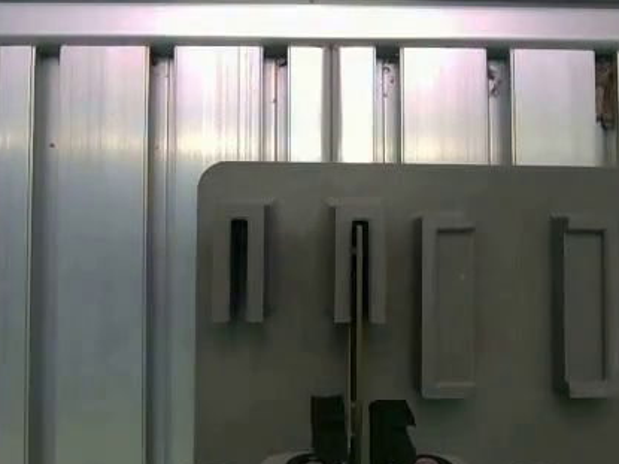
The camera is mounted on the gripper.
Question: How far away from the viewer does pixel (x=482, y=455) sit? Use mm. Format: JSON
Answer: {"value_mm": 201}

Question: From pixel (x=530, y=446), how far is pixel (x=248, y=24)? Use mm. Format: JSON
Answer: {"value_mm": 174}

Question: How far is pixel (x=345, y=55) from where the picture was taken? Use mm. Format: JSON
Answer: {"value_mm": 206}

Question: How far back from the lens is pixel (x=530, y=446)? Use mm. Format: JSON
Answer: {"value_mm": 201}

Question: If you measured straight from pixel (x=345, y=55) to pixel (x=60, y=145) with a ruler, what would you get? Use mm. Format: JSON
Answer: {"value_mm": 105}

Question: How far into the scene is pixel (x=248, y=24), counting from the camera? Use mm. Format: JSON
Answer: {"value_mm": 205}

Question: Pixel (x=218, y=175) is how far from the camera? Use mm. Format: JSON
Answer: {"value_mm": 199}

